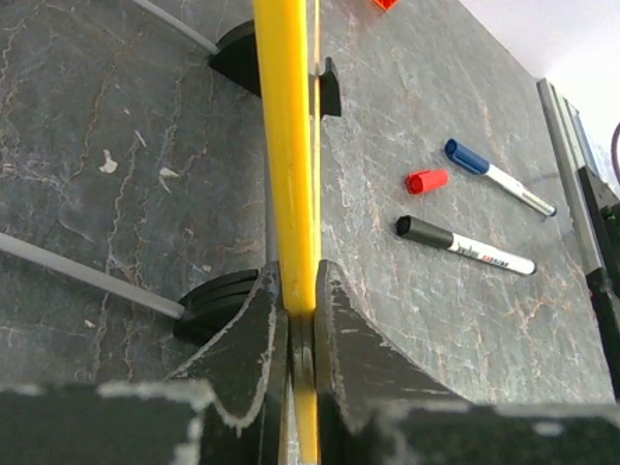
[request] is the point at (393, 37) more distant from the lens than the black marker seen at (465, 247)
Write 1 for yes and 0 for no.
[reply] 1
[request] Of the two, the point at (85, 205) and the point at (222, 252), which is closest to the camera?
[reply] the point at (85, 205)
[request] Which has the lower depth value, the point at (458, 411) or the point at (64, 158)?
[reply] the point at (458, 411)
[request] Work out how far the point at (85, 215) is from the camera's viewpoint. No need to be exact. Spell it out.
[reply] twenty centimetres
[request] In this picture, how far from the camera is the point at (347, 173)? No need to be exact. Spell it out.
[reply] thirty-three centimetres
